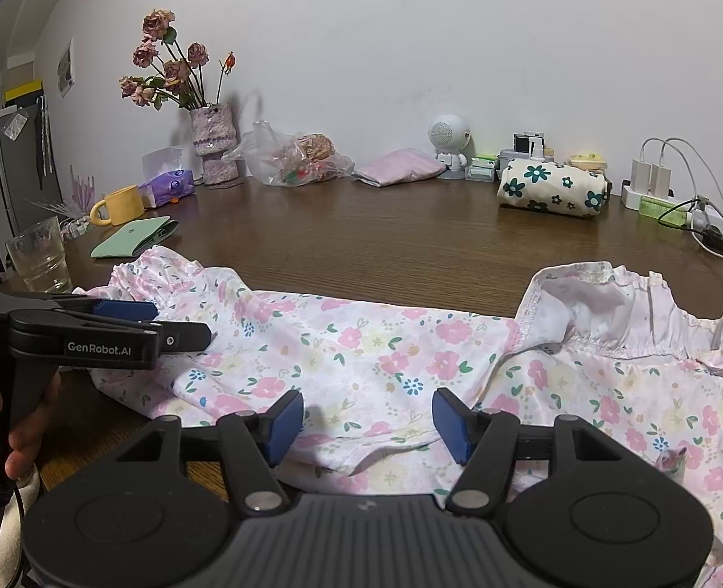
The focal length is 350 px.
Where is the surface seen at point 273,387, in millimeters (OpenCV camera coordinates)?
(-47, 49, 179)

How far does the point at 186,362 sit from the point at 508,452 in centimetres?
18.6

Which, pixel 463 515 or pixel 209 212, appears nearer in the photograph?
pixel 463 515

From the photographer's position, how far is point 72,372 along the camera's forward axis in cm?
21.0

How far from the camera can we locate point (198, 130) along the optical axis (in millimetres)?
857

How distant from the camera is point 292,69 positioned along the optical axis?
0.768 metres

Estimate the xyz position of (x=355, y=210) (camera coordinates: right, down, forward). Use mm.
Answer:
(-8, -116, 484)

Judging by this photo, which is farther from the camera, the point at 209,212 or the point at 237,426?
the point at 209,212

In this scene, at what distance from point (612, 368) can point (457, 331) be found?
0.305ft

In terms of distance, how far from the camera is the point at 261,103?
861 mm

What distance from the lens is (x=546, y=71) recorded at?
0.510m

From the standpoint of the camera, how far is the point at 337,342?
19.5cm

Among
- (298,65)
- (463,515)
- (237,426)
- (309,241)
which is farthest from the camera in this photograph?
(298,65)

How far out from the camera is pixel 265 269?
13.10 inches

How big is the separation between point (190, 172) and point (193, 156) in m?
0.226

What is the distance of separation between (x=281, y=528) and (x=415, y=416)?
114 millimetres

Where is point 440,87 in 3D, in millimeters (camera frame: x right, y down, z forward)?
(158, -430, 633)

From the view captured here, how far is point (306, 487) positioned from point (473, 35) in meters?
0.763

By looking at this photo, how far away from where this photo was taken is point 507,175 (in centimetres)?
42.3

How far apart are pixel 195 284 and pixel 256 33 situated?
872mm

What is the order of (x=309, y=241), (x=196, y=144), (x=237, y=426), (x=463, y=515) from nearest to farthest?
(x=463, y=515), (x=237, y=426), (x=309, y=241), (x=196, y=144)

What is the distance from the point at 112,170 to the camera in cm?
147.4

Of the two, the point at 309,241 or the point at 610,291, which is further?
the point at 309,241
